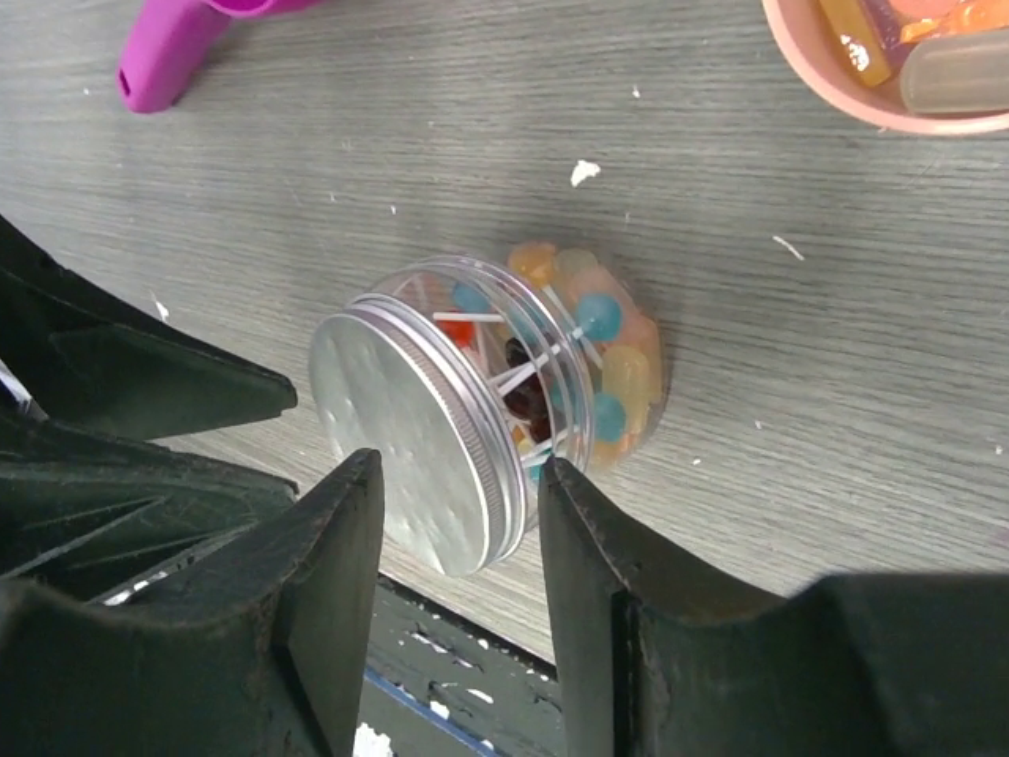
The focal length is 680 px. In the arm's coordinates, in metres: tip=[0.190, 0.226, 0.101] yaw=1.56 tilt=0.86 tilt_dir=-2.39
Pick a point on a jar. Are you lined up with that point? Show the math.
Jar: at (487, 363)
Spot straight below the gripper: (507, 445)
Error right in the picture ≈ -0.010 m
Error up in the picture ≈ 0.017 m
Picture right, in the arm's axes = (cos(yaw), sin(yaw)) = (cos(1.56), sin(1.56)) = (0.011, 1.000)
Picture up, in the arm's axes = (-sin(yaw), cos(yaw)) = (-1.000, 0.011)
Move = error right × picture right + error up × picture up = -0.010 × (0.011, 1.000) + 0.017 × (-1.000, 0.011) = (-0.017, -0.010) m
New position = tip + move = (0.190, 0.226) + (-0.017, -0.010) = (0.173, 0.216) m
Length of the move = √((-0.017)² + (-0.010)²) = 0.01972 m
Lined up (within 0.02 m)? 0.01972 < 0.02, so yes
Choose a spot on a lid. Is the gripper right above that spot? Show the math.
Lid: at (409, 402)
Spot straight below the gripper: (507, 445)
Error right in the picture ≈ -0.024 m
Error up in the picture ≈ 0.008 m
Picture right, in the arm's axes = (cos(yaw), sin(yaw)) = (cos(1.56), sin(1.56)) = (0.011, 1.000)
Picture up, in the arm's axes = (-sin(yaw), cos(yaw)) = (-1.000, 0.011)
Move = error right × picture right + error up × picture up = -0.024 × (0.011, 1.000) + 0.008 × (-1.000, 0.011) = (-0.008, -0.024) m
New position = tip + move = (0.190, 0.226) + (-0.008, -0.024) = (0.182, 0.202) m
Length of the move = √((-0.008)² + (-0.024)²) = 0.025 m
Lined up (within 0.02 m)? 0.025 ≥ 0.02, so no
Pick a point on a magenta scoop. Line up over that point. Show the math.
Magenta scoop: at (172, 48)
Spot straight below the gripper: (507, 445)
Error right in the picture ≈ -0.192 m
Error up in the picture ≈ 0.112 m
Picture right, in the arm's axes = (cos(yaw), sin(yaw)) = (cos(1.56), sin(1.56)) = (0.011, 1.000)
Picture up, in the arm's axes = (-sin(yaw), cos(yaw)) = (-1.000, 0.011)
Move = error right × picture right + error up × picture up = -0.192 × (0.011, 1.000) + 0.112 × (-1.000, 0.011) = (-0.114, -0.191) m
New position = tip + move = (0.190, 0.226) + (-0.114, -0.191) = (0.076, 0.035) m
Length of the move = √((-0.114)² + (-0.191)²) = 0.222 m
Lined up before moving (within 0.02 m)? 0.222 ≥ 0.02, so no
